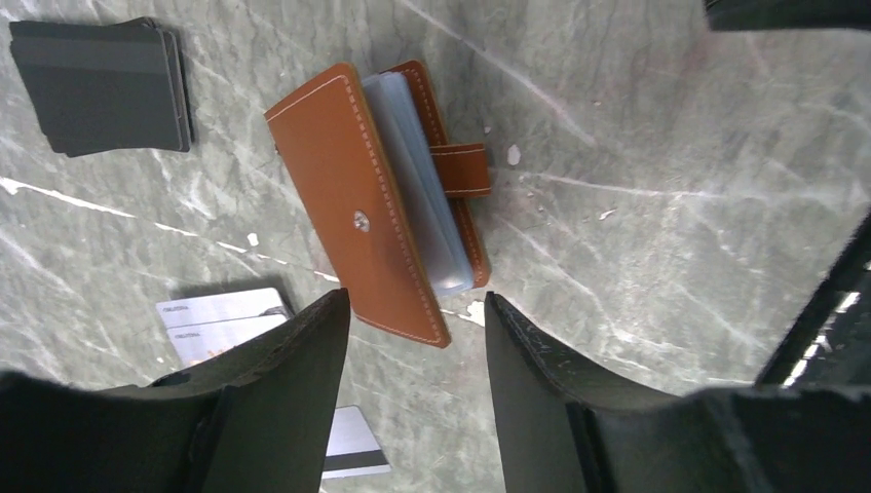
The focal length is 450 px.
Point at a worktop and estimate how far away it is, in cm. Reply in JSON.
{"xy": [667, 205], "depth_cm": 18.1}
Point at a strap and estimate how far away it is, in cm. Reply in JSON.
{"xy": [462, 169], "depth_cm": 18.2}
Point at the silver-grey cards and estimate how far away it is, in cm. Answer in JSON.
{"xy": [221, 313], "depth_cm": 24.8}
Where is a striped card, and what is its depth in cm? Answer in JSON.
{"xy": [354, 452], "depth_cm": 28.2}
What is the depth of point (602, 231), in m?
0.19
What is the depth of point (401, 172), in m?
0.17
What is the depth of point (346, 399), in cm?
26.6
